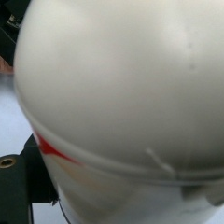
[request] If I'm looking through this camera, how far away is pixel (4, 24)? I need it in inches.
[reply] 8.7 in
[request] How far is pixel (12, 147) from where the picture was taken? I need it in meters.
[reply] 0.226 m
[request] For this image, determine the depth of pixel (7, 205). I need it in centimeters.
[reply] 5.3 cm
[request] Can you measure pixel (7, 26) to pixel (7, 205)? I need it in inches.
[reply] 8.9 in
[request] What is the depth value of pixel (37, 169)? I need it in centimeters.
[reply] 7.7 cm
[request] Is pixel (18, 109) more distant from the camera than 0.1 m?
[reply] Yes
